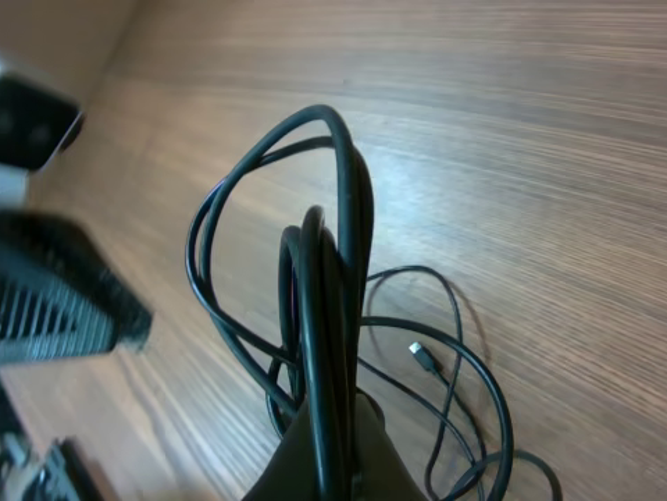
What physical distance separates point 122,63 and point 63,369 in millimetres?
498

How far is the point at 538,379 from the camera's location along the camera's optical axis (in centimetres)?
28.0

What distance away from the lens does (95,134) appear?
0.746m

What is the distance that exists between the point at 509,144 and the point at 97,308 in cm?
29.0

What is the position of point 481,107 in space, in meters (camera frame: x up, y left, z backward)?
(0.113, -0.117, -0.354)

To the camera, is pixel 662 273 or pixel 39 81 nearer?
pixel 39 81

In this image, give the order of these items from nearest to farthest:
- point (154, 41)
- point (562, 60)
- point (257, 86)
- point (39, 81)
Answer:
point (39, 81) → point (562, 60) → point (257, 86) → point (154, 41)

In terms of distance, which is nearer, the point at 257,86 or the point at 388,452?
the point at 388,452

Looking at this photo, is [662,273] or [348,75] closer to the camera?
[662,273]

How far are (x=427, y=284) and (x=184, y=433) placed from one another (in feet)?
0.941

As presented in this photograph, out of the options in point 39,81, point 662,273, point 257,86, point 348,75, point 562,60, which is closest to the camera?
point 39,81

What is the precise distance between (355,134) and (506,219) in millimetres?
169

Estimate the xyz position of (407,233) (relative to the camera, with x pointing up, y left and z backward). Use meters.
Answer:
(0.014, -0.060, -0.362)

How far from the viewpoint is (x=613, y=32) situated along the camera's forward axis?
31.0 cm

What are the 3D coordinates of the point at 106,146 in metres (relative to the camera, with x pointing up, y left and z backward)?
(0.163, 0.357, -0.708)

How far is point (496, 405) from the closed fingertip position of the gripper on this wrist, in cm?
23.0

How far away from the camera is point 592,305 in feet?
0.899

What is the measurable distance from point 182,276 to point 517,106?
1.248 feet

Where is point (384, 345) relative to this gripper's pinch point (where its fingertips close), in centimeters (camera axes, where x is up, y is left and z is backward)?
(-3.9, -3.8, -25.1)

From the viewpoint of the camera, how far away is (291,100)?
1.594 feet

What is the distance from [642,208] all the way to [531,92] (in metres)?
0.118

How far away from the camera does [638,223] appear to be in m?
0.272

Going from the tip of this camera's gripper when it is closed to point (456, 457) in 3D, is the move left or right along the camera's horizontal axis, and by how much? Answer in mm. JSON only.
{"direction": "right", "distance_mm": 80}

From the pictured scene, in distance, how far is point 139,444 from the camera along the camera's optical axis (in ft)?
1.567

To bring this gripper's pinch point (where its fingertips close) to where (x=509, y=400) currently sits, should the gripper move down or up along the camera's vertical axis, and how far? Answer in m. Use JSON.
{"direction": "down", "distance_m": 0.061}

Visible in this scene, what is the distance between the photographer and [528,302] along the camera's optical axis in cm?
29.5

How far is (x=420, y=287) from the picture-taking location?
34.2 cm
